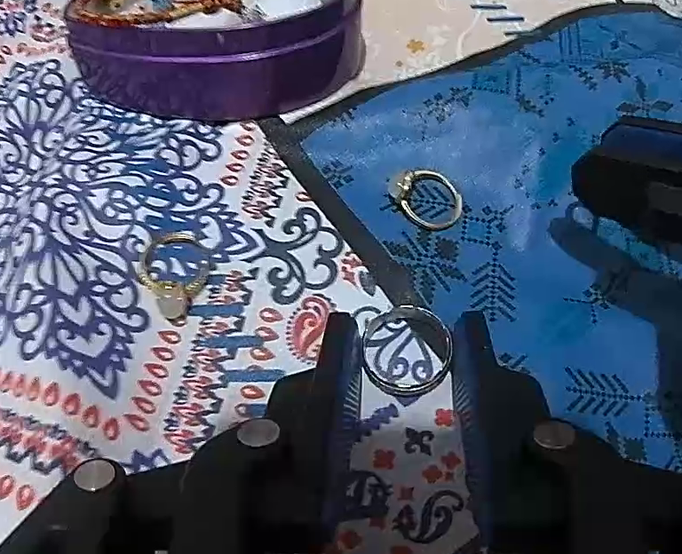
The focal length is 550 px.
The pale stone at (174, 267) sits 14.4cm from the camera.
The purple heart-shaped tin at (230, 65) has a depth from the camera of 14.9cm.
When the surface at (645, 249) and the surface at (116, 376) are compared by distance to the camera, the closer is the surface at (116, 376).
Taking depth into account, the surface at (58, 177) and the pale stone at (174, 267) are 5.1cm apart.
